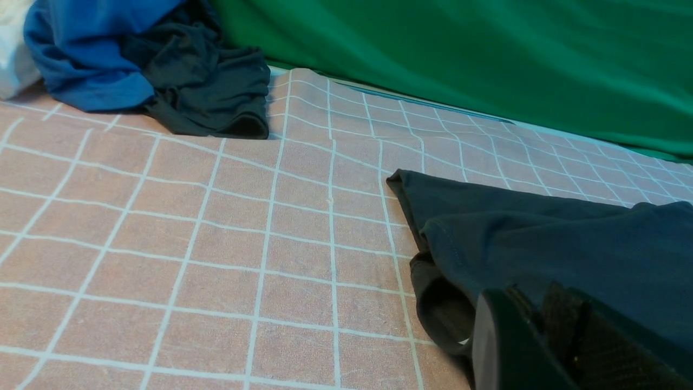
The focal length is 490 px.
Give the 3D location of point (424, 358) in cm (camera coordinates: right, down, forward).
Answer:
(4.5, 9.3, 29.0)

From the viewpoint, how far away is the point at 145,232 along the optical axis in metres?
0.32

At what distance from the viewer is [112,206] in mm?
331

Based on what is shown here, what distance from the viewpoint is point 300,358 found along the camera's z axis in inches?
10.56

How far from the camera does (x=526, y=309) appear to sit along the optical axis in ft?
0.34

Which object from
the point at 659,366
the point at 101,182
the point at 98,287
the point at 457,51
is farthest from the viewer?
the point at 457,51

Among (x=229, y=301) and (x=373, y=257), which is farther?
(x=373, y=257)

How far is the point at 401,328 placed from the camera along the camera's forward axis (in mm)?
306

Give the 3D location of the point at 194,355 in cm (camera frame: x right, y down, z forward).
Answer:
(-7.9, 8.0, 25.4)

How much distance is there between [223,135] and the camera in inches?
17.33

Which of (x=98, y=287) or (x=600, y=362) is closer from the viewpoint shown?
(x=600, y=362)

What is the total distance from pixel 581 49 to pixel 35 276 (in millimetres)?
629

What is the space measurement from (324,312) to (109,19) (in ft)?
1.03

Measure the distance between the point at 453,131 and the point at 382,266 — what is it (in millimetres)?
278

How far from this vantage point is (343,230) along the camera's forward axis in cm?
37.5

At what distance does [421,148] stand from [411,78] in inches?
6.37

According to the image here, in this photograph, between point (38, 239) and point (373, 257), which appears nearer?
point (38, 239)

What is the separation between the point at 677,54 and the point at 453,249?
0.52m

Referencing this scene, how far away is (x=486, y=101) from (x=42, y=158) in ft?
1.69

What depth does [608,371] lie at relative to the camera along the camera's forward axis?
94 mm

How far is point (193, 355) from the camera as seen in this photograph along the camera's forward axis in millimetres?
253

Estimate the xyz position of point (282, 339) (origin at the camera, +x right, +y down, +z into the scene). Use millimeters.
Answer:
(-37, 78, 276)

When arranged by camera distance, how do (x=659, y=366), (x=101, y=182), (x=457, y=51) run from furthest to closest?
(x=457, y=51)
(x=101, y=182)
(x=659, y=366)
